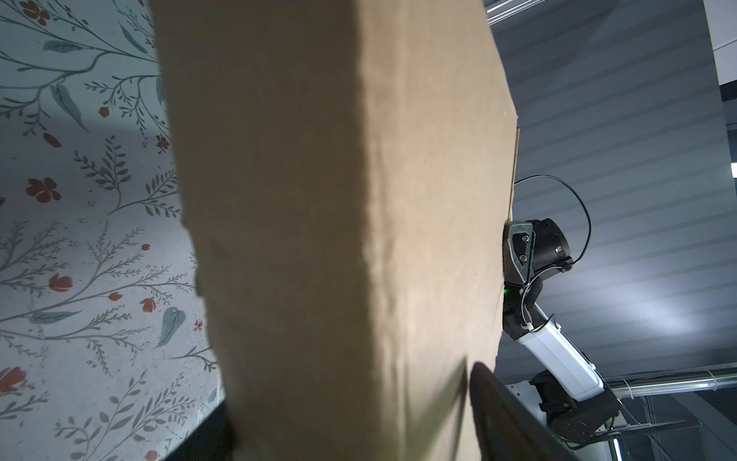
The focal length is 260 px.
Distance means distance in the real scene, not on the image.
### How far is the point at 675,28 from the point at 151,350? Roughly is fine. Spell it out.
one hundred ten centimetres

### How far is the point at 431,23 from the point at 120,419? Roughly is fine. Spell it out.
twenty-eight centimetres

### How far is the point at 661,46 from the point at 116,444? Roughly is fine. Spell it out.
one hundred ten centimetres

